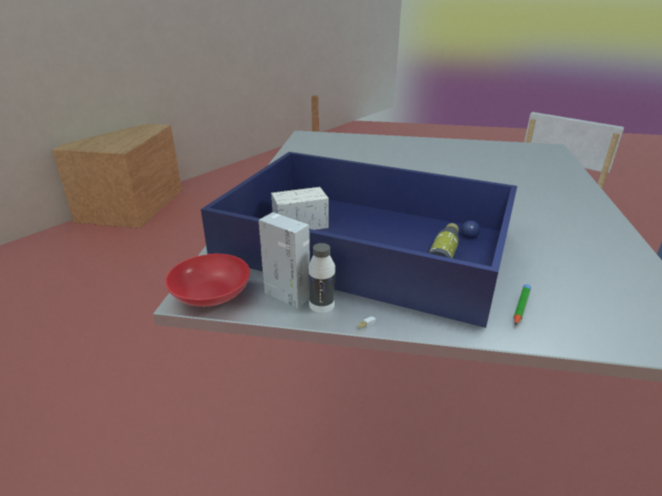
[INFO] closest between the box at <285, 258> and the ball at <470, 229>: box
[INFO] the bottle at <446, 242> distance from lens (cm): 101.1
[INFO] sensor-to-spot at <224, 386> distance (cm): 192.6
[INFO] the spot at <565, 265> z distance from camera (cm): 103.2
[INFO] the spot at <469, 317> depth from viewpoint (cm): 85.3
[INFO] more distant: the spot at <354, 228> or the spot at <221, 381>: spot at <221, 381>
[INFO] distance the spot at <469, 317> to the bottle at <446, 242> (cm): 20.9
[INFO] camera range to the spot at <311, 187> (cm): 131.8
